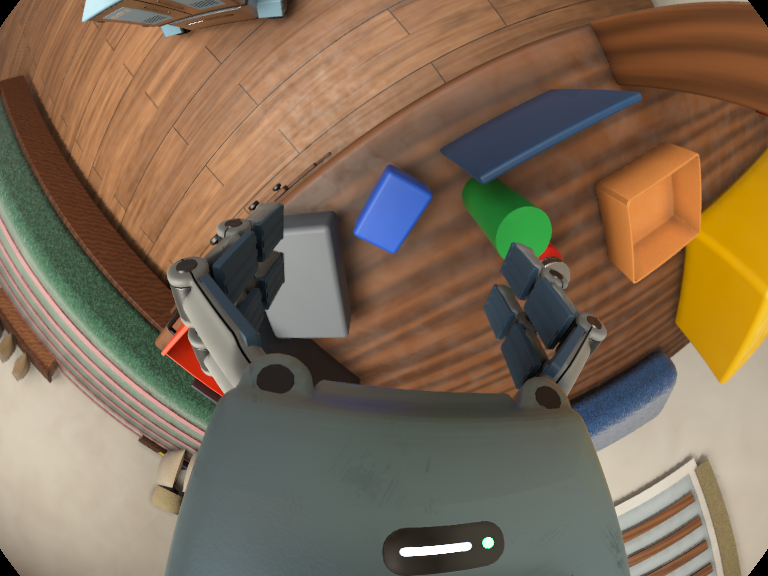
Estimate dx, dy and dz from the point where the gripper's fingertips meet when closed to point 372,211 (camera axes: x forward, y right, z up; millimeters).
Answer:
(158, -19, 71)

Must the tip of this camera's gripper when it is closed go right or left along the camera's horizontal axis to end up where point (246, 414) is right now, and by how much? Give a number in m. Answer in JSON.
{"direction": "left", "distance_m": 0.030}

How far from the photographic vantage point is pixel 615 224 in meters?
0.307

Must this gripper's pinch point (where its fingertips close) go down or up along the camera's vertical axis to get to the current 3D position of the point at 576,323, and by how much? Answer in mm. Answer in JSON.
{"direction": "down", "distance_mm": 29}

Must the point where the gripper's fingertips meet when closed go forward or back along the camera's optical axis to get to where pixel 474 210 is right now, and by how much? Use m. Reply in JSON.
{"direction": "forward", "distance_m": 0.147}

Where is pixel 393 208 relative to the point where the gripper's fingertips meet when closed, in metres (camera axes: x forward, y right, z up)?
(0.156, 0.005, 0.074)

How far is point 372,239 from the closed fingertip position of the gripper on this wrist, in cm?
18.5

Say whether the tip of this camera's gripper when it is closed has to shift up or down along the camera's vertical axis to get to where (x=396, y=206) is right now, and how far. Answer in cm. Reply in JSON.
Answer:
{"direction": "up", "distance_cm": 7.6}

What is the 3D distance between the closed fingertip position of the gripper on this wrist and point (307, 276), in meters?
0.222

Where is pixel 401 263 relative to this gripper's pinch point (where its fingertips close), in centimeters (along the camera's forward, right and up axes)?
(25.5, 2.0, 2.1)

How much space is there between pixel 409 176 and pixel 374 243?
90 millimetres

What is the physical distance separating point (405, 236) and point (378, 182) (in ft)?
0.234

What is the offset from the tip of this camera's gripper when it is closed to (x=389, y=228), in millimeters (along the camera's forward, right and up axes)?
(170, 1, 54)

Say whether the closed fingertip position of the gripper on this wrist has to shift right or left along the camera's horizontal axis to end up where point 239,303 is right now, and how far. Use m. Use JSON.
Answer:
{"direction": "left", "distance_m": 0.066}

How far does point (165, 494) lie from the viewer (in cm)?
145.6

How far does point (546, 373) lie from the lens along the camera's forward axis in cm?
7.0

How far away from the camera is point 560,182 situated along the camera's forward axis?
0.322 m

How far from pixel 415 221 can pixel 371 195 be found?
60 mm

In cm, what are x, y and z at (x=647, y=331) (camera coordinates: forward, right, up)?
(50.7, 70.6, -11.7)

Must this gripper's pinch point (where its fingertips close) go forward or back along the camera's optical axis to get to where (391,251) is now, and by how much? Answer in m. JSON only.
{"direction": "forward", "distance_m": 0.188}
